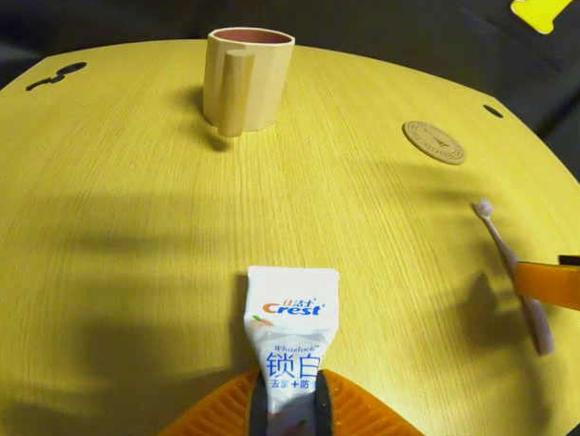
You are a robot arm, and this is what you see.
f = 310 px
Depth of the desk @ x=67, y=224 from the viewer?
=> 17.9 centimetres.
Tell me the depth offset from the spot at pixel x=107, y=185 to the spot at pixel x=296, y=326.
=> -7.4 centimetres.
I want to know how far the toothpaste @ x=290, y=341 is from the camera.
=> 13.0 centimetres.
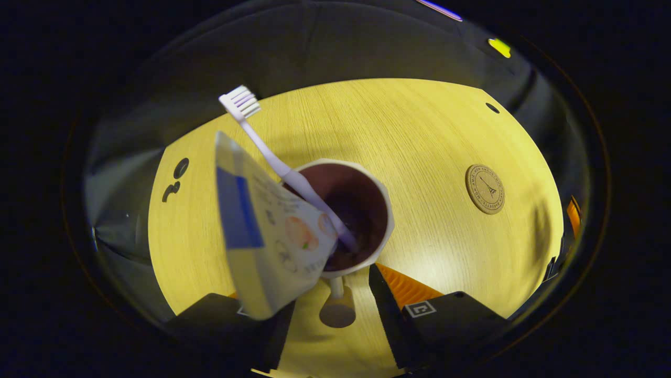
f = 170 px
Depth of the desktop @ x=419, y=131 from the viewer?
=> 23.1 centimetres.
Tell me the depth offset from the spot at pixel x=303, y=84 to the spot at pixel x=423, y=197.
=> -8.8 centimetres.
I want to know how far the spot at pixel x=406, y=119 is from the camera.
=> 24.2 centimetres.
